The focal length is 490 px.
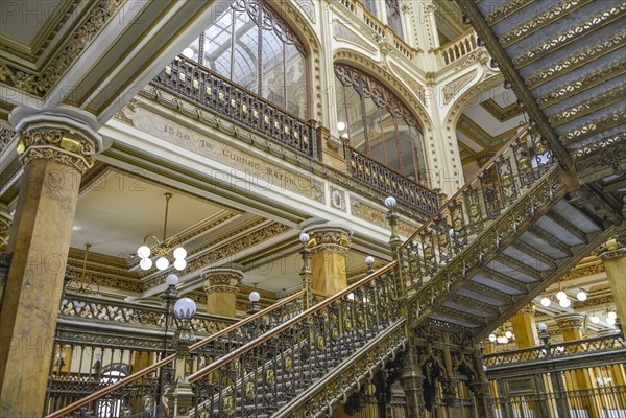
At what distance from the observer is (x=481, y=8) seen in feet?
11.3

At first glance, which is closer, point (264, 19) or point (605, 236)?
point (605, 236)

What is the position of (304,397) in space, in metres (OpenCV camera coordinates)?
(-0.08, 1.60, 4.14)

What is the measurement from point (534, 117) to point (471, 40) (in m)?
10.5

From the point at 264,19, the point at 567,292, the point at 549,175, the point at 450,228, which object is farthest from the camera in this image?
the point at 567,292

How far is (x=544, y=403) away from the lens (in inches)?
299

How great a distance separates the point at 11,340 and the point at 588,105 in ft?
17.1

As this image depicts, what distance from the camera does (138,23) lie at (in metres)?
4.21

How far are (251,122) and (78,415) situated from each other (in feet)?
15.2

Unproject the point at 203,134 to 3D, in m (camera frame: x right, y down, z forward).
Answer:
(-1.54, -1.06, 6.89)

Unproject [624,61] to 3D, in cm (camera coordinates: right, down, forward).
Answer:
(223, -106, 349)

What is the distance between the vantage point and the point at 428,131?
12.6m

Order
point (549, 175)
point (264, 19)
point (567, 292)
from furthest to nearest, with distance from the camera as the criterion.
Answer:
point (567, 292) → point (264, 19) → point (549, 175)

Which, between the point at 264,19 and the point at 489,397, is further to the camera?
the point at 264,19

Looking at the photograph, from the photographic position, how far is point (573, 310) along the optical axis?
1527 centimetres

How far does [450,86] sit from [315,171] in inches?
255

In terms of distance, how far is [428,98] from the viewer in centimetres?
1303

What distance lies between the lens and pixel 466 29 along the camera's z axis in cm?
1642

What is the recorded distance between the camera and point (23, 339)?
4316 millimetres

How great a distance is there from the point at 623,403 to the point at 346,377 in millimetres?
7590

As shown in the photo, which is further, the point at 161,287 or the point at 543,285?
the point at 161,287

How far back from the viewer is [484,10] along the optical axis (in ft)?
11.4

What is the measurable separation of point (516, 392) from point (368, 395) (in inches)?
161
